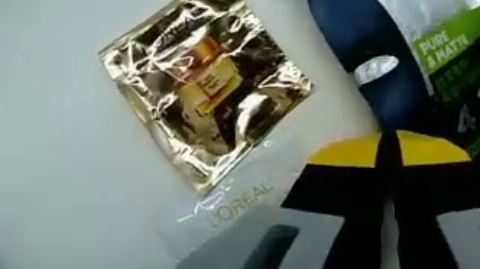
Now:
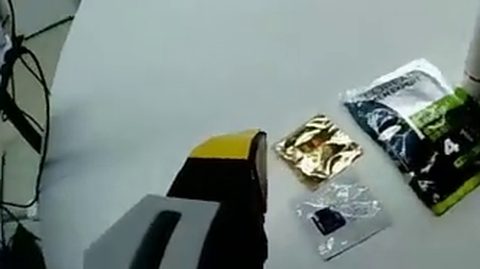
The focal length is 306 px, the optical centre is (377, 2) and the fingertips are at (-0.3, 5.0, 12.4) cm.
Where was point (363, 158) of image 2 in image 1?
[307, 104]
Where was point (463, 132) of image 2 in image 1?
out of view
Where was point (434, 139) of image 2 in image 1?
[447, 100]
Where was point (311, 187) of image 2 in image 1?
[191, 181]
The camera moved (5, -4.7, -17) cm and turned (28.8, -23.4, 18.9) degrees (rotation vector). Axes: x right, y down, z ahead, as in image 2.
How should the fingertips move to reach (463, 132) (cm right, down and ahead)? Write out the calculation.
Match in image 1: out of view, so can't triangulate
Depth by eye: about 27.0 cm
Right of the camera: about 8.3 cm
Down from the camera: about 12.6 cm
From the fingertips = (right, down, depth) - fingertips = (8.3, 12.6, 27.0) - (-0.3, 5.0, 12.4) = (8.6, 7.6, 14.6) cm
Is that point where the fingertips would close? no
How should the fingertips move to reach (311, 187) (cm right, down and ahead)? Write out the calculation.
Match in image 1: (191, 181)
Lens distortion: noticeable, but triangulation still works here
With the camera's turn undone = (191, 181) rotated by (-28.8, 23.4, -18.9) degrees = (397, 513)
Parallax in y = 513 - 187 = 326 px
Pixels from centre = 513 - 2 = 511 px
Depth = (focal length * move down - pixels from centre * move ahead) / parallax = (306 * (-4.7) - 511 * (-17)) / 326 = (-1438.2 - (-8687)) / 326 = 7248.8 / 326 = 22.2 cm
Right of the camera: about -5.7 cm
Down from the camera: about 15.7 cm
From the fingertips = (right, down, depth) - fingertips = (-5.7, 15.7, 22.2) - (-0.3, 5.0, 12.4) = (-5.4, 10.7, 9.8) cm
Is that point where the fingertips would close? no
